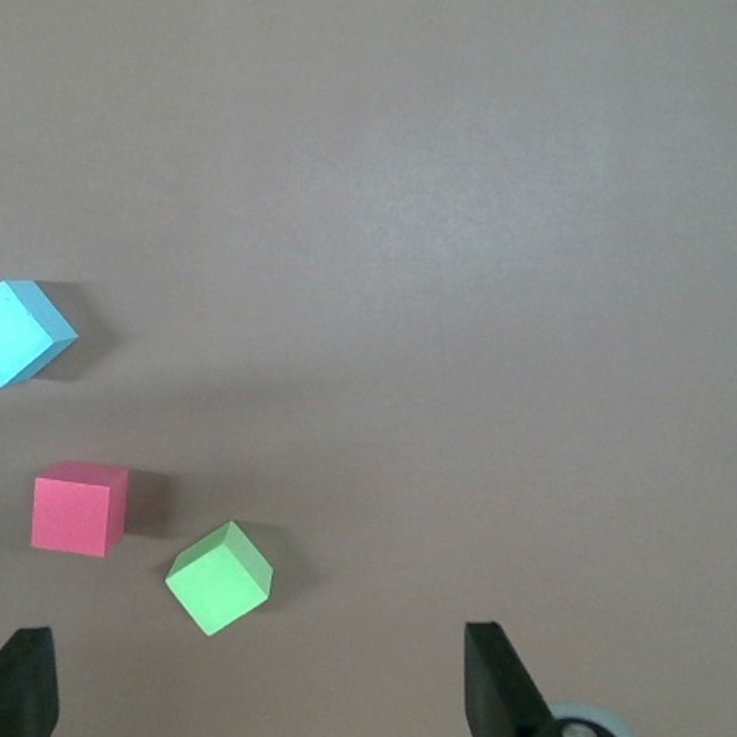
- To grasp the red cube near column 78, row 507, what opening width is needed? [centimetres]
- I'd say 7.6 centimetres.
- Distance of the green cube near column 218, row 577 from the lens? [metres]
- It's roughly 0.554 metres from the lens.
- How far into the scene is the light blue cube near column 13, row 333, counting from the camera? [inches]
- It's about 20.9 inches away.
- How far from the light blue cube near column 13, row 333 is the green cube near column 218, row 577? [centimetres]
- About 24.8 centimetres, straight-line.
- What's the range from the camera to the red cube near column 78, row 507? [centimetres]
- Somewhere near 55.5 centimetres.
